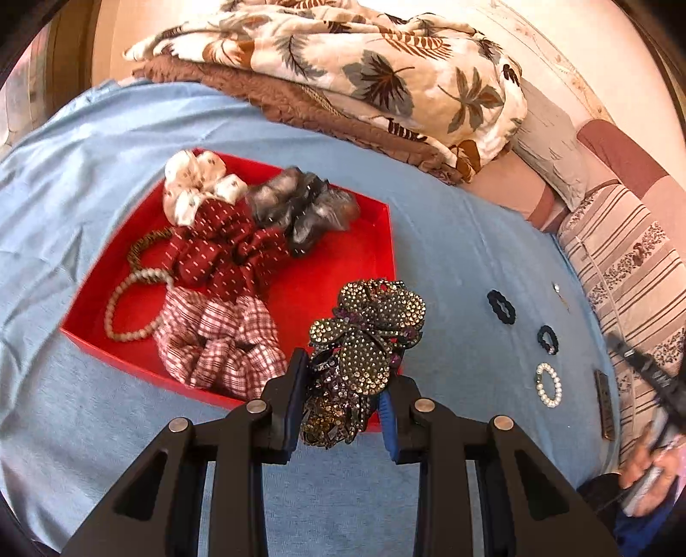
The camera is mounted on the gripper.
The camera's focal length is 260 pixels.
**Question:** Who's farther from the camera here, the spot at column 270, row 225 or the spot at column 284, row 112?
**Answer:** The spot at column 284, row 112.

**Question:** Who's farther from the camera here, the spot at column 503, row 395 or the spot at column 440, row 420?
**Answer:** The spot at column 503, row 395.

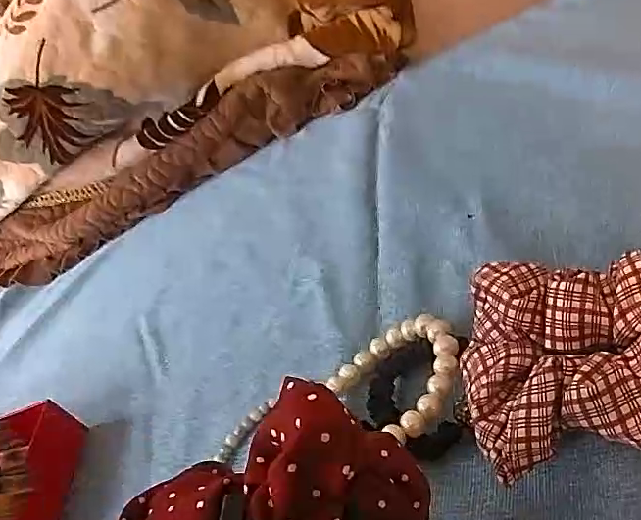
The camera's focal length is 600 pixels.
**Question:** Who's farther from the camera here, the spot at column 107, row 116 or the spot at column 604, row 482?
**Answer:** The spot at column 107, row 116.

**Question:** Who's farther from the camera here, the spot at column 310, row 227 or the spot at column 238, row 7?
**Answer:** The spot at column 238, row 7.

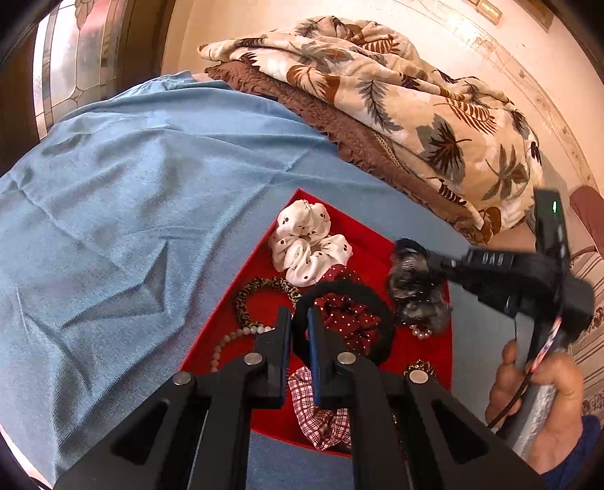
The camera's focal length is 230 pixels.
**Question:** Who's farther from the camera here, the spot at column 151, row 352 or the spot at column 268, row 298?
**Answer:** The spot at column 268, row 298.

